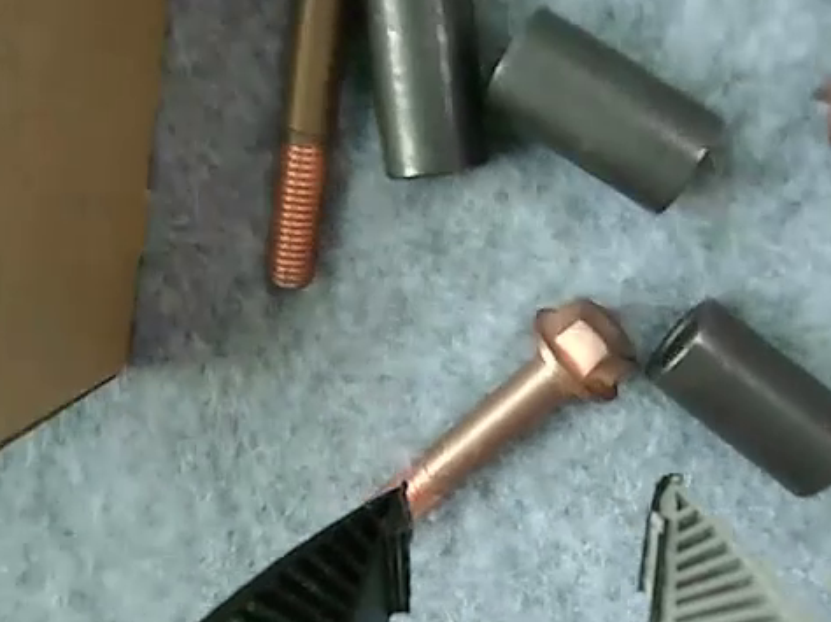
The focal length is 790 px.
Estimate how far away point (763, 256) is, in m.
0.135
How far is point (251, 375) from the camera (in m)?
0.166
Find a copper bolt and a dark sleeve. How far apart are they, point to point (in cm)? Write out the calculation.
Copper bolt: pixel (505, 414), depth ≈ 14.5 cm
Dark sleeve: pixel (759, 400), depth ≈ 12.9 cm
Offset across the image ≈ 4.0 cm
Depth offset = 14.5 - 12.9 = 1.6 cm
Distance = sqrt(offset across the image^2 + depth offset^2) = sqrt(4.0^2 + 1.6^2) = 4.3 cm
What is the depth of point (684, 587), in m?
0.102
